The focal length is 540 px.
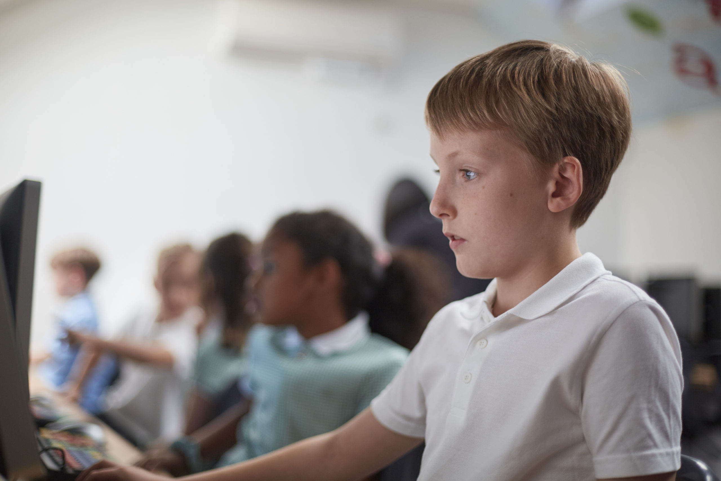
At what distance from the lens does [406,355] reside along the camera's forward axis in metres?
1.18

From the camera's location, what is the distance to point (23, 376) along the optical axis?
1.78 ft

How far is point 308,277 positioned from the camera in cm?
132

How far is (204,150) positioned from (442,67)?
191 cm

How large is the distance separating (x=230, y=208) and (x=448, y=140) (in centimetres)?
334

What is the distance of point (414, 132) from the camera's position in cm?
416

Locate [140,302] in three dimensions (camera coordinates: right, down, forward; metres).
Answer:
(-1.52, 0.43, 3.71)

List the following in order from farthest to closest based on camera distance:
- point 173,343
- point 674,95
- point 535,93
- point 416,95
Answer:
point 416,95 > point 674,95 > point 173,343 > point 535,93

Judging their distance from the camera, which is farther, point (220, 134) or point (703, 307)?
point (220, 134)

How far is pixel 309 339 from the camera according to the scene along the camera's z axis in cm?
130

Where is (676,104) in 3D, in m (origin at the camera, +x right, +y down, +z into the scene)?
(2.12, -0.92, 3.62)

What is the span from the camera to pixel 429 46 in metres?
4.10

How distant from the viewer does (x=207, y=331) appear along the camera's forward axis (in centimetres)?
213

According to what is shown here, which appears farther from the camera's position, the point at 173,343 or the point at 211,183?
the point at 211,183

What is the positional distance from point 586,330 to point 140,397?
1.99m

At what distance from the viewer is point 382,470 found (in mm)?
922

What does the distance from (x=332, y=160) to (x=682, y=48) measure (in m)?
2.32

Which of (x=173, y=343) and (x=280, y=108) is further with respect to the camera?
(x=280, y=108)

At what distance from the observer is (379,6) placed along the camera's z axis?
3924mm

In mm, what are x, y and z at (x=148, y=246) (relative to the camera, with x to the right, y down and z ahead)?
(-1451, 41, 3686)

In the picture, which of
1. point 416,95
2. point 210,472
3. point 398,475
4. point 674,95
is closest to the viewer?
point 210,472

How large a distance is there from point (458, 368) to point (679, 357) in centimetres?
24

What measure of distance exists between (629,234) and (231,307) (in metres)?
3.54
